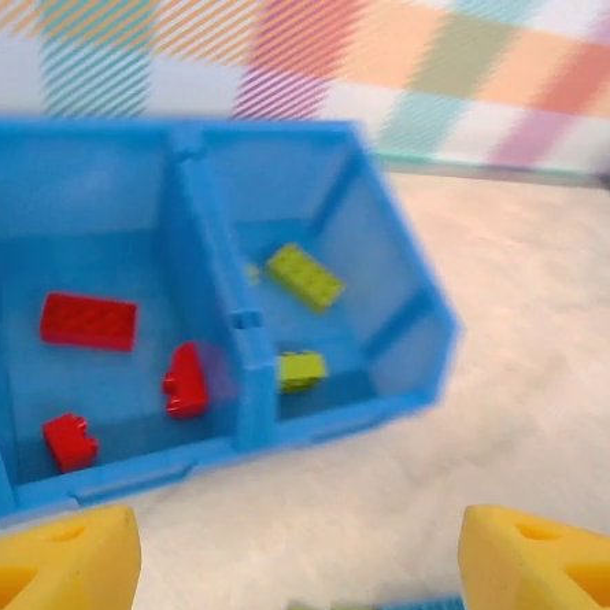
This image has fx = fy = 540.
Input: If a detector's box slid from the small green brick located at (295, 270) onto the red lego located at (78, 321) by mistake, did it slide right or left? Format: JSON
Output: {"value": "left"}
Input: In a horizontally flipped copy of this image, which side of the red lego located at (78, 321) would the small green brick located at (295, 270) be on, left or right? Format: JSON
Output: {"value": "left"}
